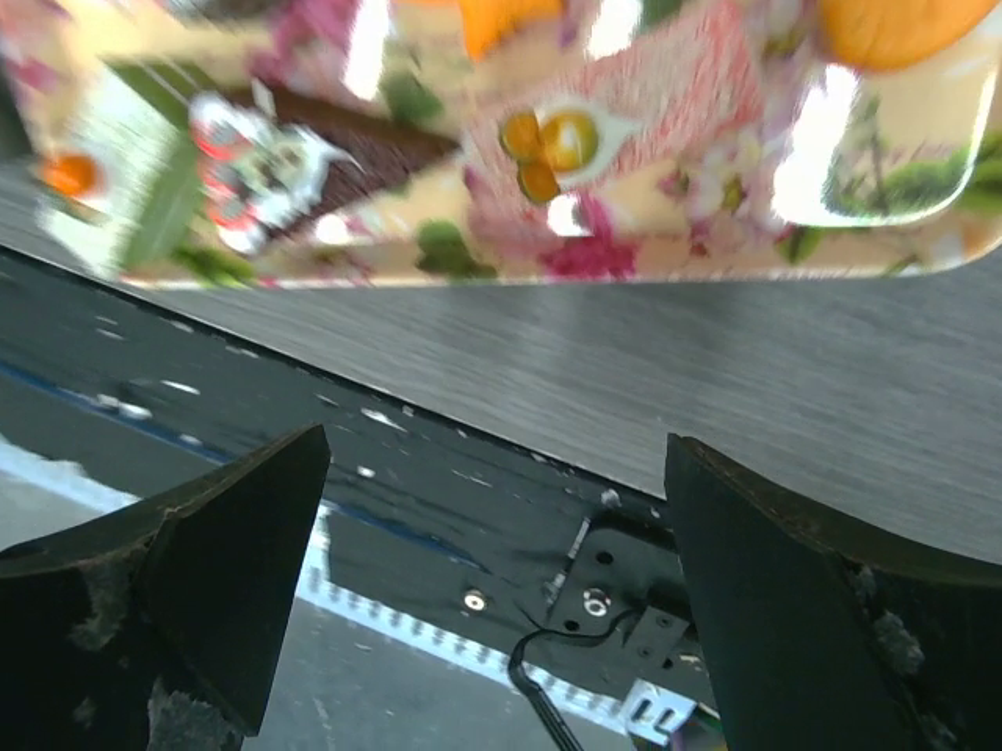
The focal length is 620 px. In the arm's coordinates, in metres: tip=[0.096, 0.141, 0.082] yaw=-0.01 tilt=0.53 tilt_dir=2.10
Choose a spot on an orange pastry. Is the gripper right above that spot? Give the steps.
Orange pastry: pixel (874, 35)
Going straight down, the gripper lands at: (552, 350)
Gap right in the image ≈ 0.073 m
Gap up in the image ≈ 0.092 m
Image right, in the arm's axes = (cos(yaw), sin(yaw)) = (cos(-0.01), sin(-0.01)) = (1.000, -0.010)
Image up, in the arm's axes = (-sin(yaw), cos(yaw)) = (0.010, 1.000)
Move = gap right * image right + gap up * image up = 0.073 * (1.000, -0.010) + 0.092 * (0.010, 1.000) = (0.074, 0.091) m
New position = tip + move = (0.096, 0.141) + (0.074, 0.091) = (0.170, 0.232) m
Length of the move = sqrt(0.074^2 + 0.091^2) = 0.117 m
Lined up (within 0.02 m)? 0.117 >= 0.02, so no
